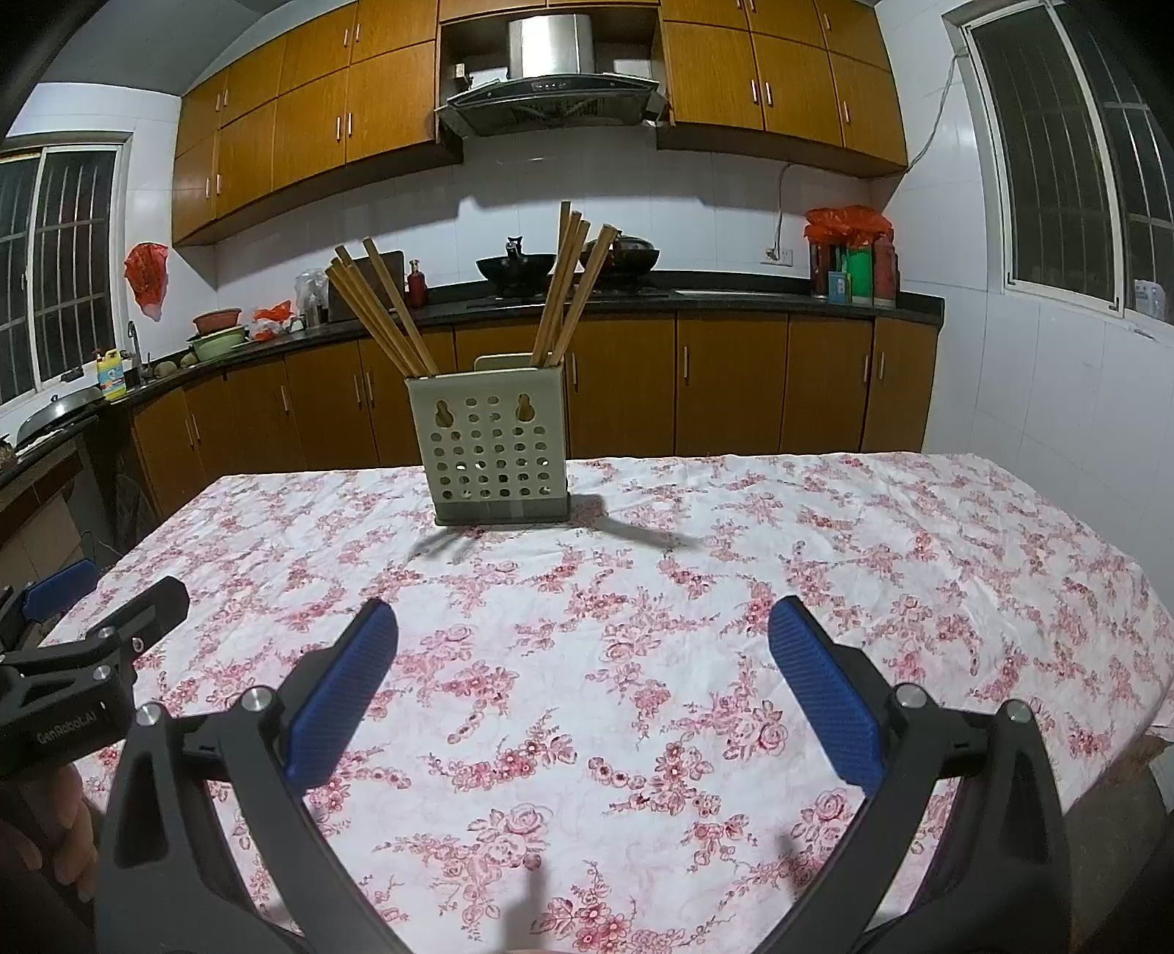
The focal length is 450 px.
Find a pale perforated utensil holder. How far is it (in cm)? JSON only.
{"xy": [491, 435], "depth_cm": 37.8}
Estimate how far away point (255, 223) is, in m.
1.668
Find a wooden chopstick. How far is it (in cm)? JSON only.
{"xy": [609, 233], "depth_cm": 28.1}
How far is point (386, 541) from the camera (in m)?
0.389
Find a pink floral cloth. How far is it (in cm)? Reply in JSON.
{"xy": [585, 756], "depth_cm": 19.7}
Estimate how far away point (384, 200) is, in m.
1.723
